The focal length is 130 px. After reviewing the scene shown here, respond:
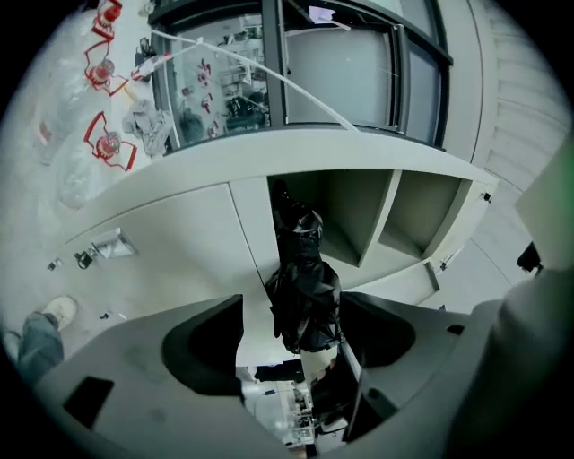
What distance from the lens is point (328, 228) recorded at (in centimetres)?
44.0

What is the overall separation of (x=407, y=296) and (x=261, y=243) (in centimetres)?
36.7

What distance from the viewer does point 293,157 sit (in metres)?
0.089

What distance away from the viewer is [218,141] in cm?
7.5

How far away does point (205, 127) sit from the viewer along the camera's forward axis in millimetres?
602

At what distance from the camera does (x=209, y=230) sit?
111mm

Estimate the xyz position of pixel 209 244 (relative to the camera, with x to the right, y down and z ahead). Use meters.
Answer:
(-0.075, 0.015, 0.117)

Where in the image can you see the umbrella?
[300, 278]

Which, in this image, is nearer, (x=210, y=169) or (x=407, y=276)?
(x=210, y=169)

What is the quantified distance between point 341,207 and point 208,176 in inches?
14.31

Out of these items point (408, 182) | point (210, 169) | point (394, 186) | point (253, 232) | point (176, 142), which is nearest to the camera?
point (210, 169)

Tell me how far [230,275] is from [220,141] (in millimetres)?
132

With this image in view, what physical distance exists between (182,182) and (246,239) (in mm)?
73

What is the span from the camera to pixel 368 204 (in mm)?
248

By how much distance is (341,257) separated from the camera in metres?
0.338

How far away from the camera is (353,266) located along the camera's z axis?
0.313m

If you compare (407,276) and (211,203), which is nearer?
(211,203)

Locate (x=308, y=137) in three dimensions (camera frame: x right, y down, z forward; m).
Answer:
(0.014, -0.063, 0.082)
